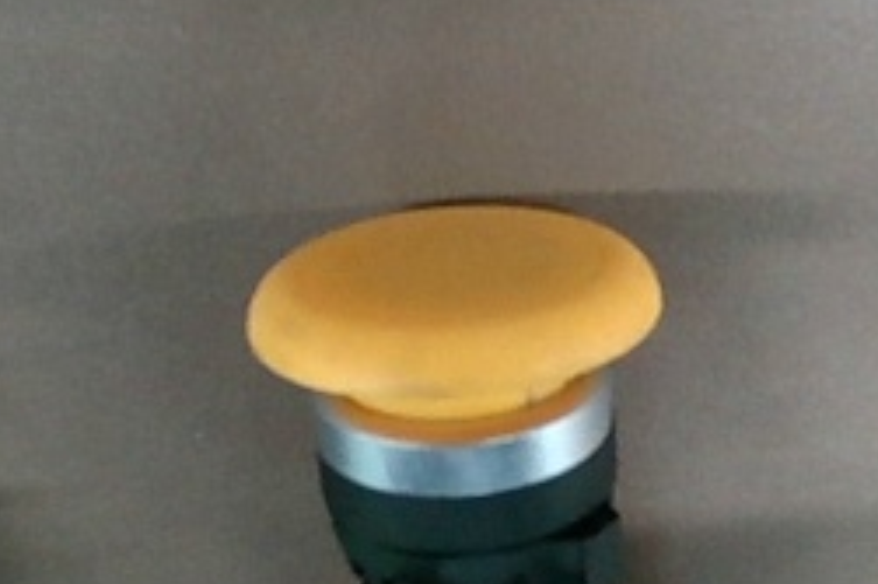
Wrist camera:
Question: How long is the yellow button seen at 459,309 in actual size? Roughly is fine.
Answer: approximately 4 cm

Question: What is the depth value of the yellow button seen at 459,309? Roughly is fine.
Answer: approximately 12 cm

